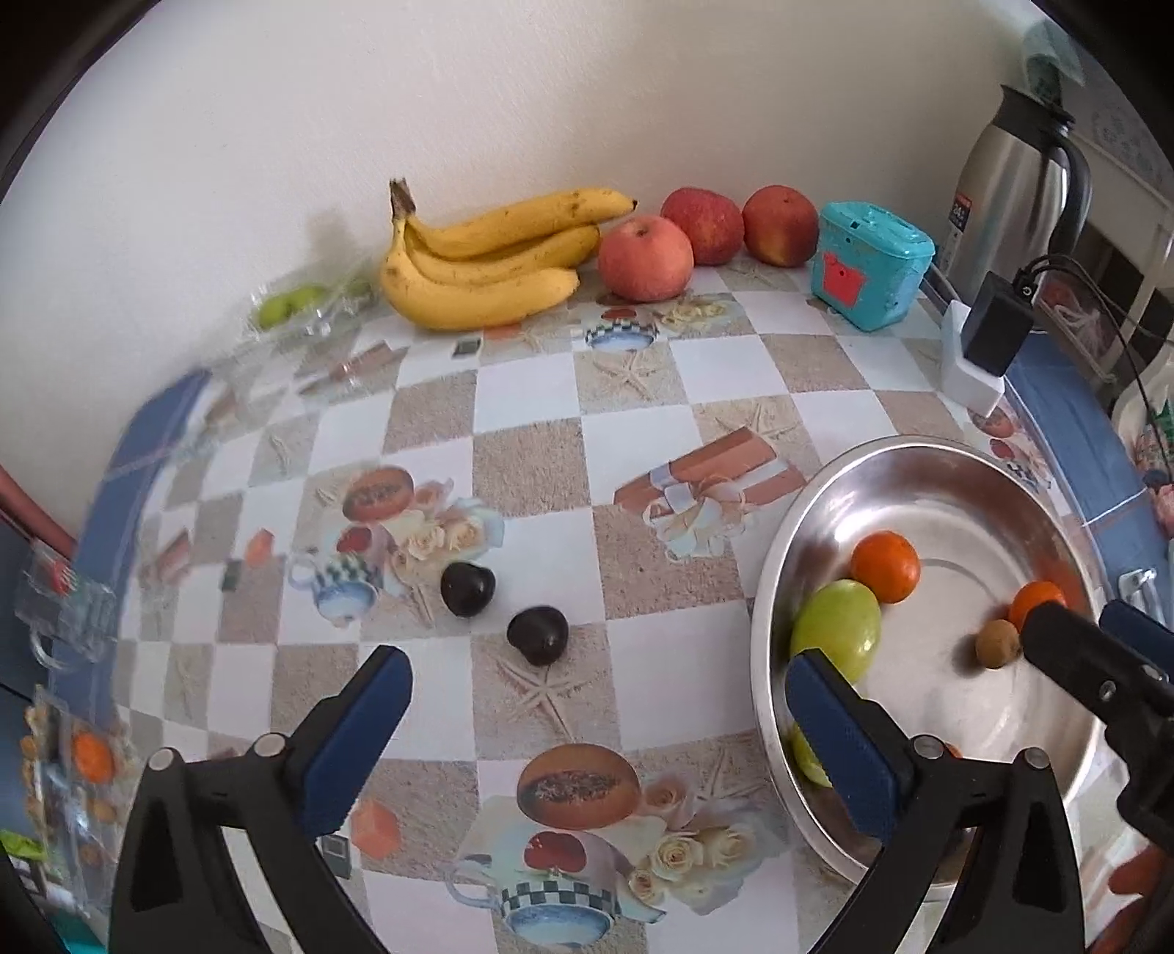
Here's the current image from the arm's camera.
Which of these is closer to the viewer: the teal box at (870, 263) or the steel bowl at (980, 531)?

steel bowl

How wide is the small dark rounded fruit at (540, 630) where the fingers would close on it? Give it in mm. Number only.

26

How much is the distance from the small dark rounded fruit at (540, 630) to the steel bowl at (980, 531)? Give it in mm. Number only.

257

